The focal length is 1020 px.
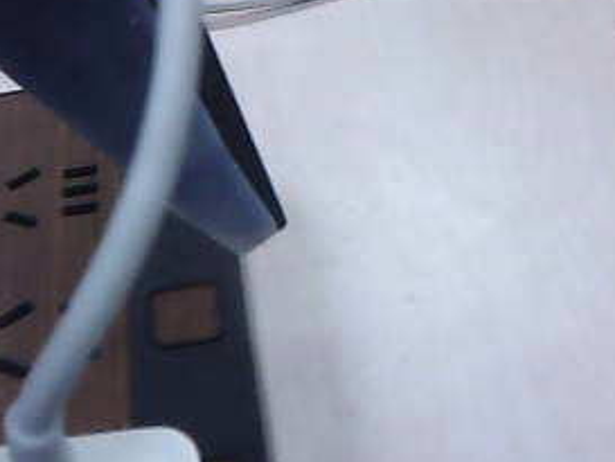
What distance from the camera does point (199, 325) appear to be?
21.6 cm

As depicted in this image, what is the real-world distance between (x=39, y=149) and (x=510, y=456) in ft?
0.434

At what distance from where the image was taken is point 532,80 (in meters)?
0.309

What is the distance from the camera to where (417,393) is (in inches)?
9.47

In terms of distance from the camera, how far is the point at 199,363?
0.211m

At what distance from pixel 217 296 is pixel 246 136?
0.074 m

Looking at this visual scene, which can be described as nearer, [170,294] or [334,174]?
[170,294]

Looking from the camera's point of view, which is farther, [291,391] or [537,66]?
[537,66]

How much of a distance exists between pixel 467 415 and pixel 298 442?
0.125 ft

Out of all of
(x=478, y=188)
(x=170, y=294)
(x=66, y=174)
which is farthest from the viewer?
(x=478, y=188)

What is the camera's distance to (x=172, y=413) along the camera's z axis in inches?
8.01

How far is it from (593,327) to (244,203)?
4.70 inches

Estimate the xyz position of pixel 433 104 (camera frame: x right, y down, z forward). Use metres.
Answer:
(0.037, -0.037, 0.304)

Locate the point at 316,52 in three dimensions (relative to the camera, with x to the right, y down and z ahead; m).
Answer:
(0.003, -0.057, 0.324)

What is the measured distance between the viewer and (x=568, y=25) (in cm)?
32.4

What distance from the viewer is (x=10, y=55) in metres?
0.154

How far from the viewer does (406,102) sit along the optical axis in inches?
12.05

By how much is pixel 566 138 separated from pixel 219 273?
11.8 cm

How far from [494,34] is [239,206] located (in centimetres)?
18.5

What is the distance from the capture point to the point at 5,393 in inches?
8.15

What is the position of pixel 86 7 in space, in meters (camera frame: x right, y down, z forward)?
(-0.033, -0.033, 0.147)

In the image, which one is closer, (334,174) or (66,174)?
(66,174)

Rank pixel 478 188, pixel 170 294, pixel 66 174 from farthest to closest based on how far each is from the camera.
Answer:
pixel 478 188
pixel 66 174
pixel 170 294
